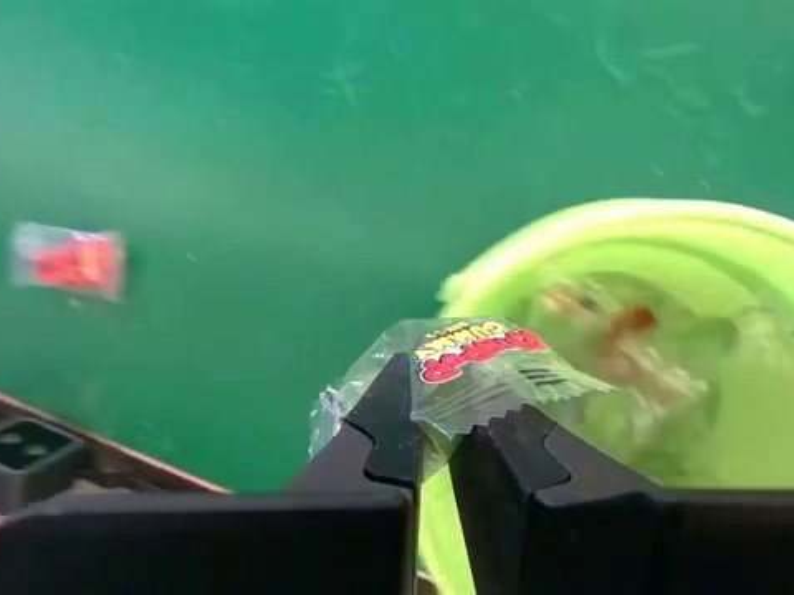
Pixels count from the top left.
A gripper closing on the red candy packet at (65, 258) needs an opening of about 3.5 cm.
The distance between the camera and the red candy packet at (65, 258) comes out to 31.0 cm.
